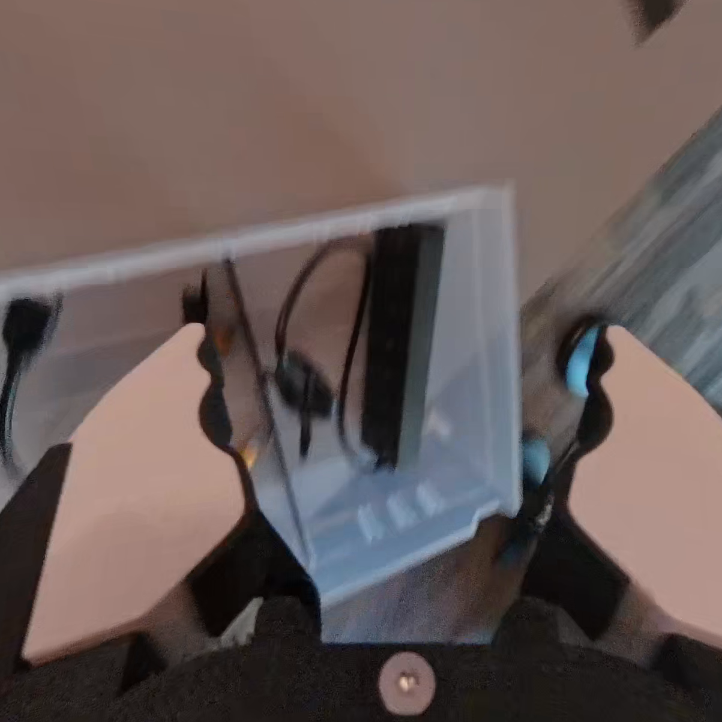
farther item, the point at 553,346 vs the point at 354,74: The point at 553,346.
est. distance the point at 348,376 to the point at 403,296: 7.8 centimetres.
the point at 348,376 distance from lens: 35.5 centimetres.
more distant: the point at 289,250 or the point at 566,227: The point at 566,227.
